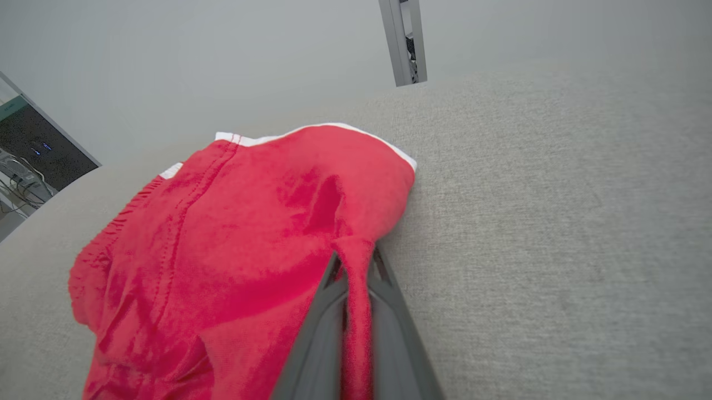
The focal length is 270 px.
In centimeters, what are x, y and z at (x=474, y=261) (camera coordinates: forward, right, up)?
(13.0, 5.7, -1.9)

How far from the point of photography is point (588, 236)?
123mm

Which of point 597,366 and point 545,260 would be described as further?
point 545,260

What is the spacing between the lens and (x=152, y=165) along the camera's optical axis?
36.4 cm

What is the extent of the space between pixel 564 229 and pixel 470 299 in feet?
0.191

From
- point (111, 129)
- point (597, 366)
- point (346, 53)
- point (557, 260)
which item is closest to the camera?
point (597, 366)

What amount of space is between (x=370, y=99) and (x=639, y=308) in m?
0.284

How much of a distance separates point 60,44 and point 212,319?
2.987 feet

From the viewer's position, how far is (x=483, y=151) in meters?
0.181

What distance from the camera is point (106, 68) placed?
24.94 inches

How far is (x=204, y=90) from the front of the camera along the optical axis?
648 mm

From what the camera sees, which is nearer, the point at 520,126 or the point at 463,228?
the point at 463,228

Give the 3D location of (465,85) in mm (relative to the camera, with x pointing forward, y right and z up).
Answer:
(266, 107, 133)

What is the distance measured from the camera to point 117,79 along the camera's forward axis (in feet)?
2.142

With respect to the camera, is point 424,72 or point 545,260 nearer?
point 545,260

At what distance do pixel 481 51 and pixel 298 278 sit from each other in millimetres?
593

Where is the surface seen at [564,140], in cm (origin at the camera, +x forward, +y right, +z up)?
(16.8, 13.0, 5.1)

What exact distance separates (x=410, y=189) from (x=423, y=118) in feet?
0.306

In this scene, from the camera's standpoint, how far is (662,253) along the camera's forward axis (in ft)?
0.357

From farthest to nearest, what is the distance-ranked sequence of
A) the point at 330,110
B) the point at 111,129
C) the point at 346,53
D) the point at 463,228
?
the point at 111,129, the point at 346,53, the point at 330,110, the point at 463,228

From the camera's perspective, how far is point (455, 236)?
142 mm

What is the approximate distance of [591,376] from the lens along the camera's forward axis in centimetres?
9.1

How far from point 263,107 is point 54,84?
1.900ft
